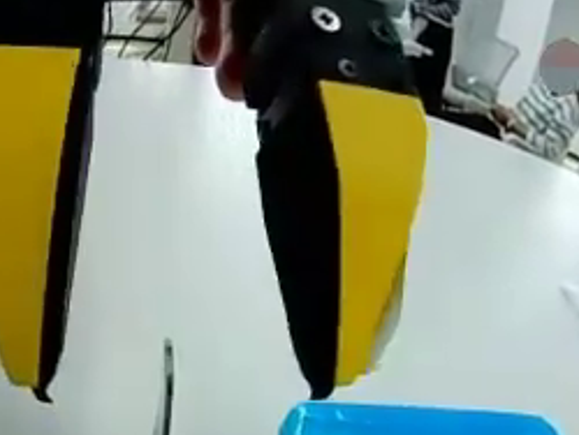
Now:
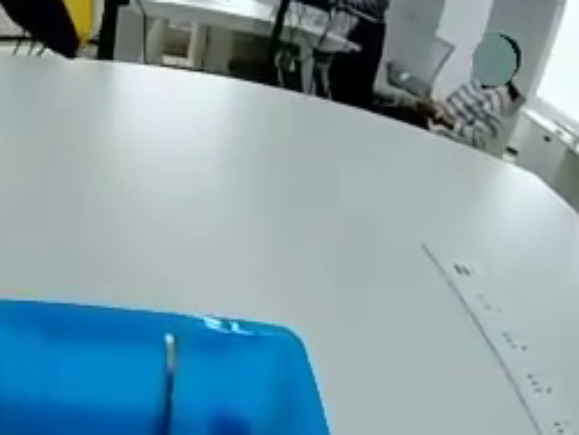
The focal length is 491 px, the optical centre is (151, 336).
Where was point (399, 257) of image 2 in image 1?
[548, 306]
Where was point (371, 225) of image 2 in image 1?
[519, 269]
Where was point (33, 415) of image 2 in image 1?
out of view
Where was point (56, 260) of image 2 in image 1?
[266, 315]
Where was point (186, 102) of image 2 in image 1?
hidden
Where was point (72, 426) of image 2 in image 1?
out of view
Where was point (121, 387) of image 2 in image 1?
out of view
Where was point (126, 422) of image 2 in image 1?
out of view
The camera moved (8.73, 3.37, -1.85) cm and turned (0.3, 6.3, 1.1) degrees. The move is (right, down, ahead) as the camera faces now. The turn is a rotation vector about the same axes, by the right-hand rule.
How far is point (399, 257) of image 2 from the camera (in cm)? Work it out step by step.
Same point in image 1: (548, 306)
Lens distortion: too large to triangulate
Depth ≈ 34.8 cm
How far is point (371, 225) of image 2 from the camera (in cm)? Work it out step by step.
Same point in image 1: (519, 269)
Lens distortion: too large to triangulate
Depth ≈ 38.1 cm
